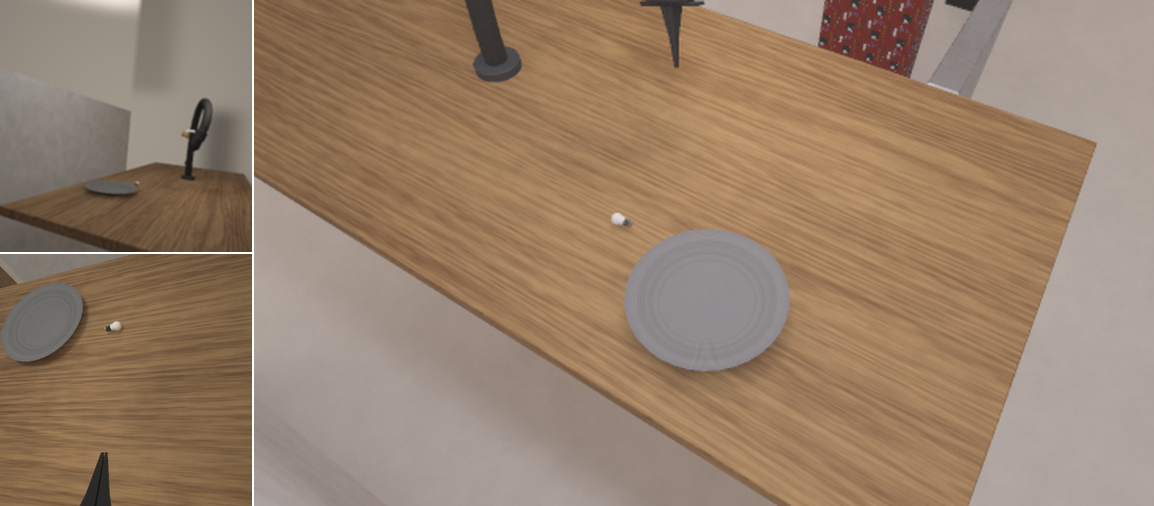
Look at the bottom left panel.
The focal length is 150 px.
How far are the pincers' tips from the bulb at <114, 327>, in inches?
~9.9 inches
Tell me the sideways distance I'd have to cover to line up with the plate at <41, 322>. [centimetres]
left 18.3 centimetres
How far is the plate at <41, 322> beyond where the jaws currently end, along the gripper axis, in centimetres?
~27.9 centimetres
